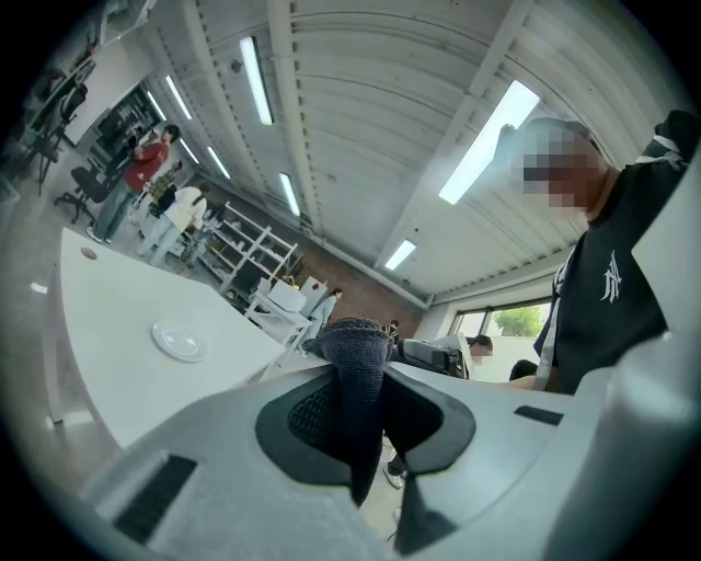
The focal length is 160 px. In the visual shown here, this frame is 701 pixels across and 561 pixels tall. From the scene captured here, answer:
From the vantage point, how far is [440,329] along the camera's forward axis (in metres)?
3.68

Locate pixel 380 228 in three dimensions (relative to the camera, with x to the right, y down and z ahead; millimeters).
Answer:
(500, -1116, 3422)

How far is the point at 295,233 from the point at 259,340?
4950 millimetres

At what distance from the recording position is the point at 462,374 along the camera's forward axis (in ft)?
0.74

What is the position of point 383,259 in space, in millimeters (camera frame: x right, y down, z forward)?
(671, -544, 4095)

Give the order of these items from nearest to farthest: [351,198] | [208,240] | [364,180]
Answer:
[364,180], [351,198], [208,240]

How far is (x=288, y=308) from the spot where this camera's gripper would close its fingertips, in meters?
2.04

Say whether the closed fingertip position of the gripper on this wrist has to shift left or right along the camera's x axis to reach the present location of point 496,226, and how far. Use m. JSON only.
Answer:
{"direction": "right", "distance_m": 1.847}

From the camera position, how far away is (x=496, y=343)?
2.29m

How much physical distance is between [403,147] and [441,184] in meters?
0.66

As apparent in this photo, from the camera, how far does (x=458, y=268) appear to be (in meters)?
3.02

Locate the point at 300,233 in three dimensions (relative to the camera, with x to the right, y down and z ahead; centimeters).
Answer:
(-180.7, -150.8, 506.8)

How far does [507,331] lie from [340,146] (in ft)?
13.27

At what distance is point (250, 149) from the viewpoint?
3.04m

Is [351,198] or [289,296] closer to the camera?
[289,296]

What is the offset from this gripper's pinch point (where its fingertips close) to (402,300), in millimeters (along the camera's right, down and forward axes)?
(1379, 556, 4842)

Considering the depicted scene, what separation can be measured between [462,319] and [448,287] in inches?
33.90

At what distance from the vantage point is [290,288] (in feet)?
6.48

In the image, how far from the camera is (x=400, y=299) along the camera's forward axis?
16.244 feet

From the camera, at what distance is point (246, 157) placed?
319.6cm

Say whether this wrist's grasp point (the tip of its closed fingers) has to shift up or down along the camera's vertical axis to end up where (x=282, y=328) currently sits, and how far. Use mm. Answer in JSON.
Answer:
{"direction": "down", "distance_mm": 568}

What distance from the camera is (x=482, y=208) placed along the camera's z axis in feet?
5.62

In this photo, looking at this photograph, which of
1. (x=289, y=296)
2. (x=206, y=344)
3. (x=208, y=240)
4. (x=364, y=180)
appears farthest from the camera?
(x=208, y=240)

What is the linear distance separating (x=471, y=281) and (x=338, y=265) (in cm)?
353.8

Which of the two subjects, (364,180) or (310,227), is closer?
(364,180)

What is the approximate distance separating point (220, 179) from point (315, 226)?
4.92 m

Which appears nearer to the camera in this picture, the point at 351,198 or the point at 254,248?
the point at 351,198
